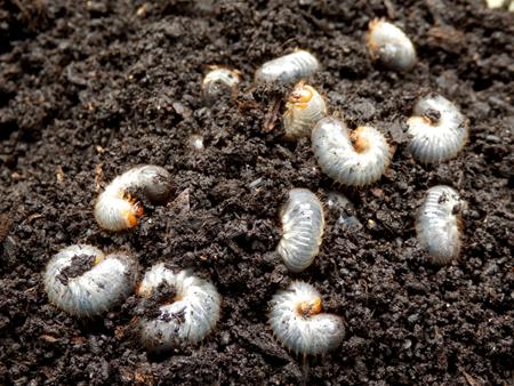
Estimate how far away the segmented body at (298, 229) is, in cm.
28.5
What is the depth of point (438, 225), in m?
0.279
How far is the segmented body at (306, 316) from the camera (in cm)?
26.5
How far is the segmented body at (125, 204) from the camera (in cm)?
29.4
